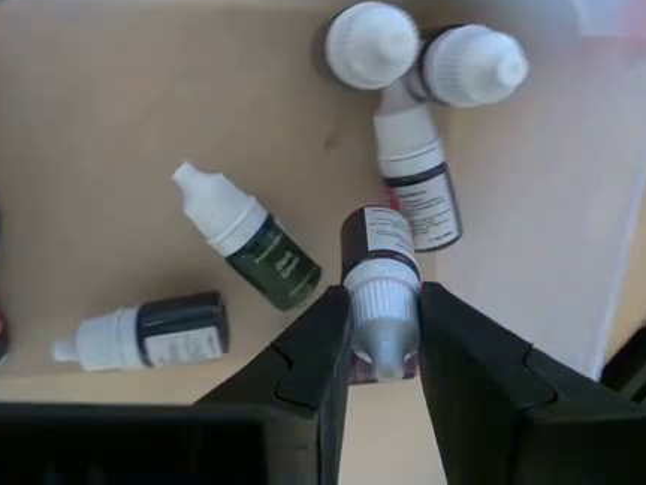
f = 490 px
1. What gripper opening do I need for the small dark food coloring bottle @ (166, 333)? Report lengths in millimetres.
16
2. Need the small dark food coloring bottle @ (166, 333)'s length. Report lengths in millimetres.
51
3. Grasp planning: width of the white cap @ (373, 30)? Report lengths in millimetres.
20
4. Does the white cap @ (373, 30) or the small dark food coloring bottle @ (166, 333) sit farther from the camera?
small dark food coloring bottle
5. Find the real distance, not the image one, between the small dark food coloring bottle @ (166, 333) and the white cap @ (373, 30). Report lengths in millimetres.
94
